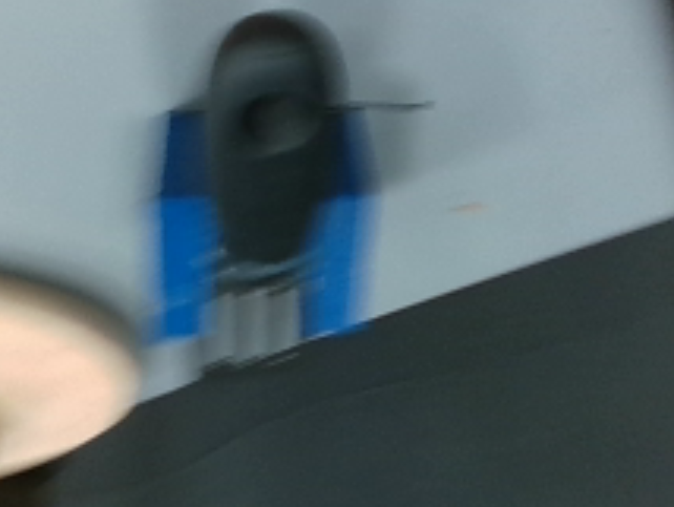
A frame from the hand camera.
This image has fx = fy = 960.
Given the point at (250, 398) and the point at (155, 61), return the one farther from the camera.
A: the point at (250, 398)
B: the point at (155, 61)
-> A
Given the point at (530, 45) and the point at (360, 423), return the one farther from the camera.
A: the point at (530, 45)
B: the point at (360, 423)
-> B
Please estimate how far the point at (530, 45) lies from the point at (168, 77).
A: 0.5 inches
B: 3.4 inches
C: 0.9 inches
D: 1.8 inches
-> B
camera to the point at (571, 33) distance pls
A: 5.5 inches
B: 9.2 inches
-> B
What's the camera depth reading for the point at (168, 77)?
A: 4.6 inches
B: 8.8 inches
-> B
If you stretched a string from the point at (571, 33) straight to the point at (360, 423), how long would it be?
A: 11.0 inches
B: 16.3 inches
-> A
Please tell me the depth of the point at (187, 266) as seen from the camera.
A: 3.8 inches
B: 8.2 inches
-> B
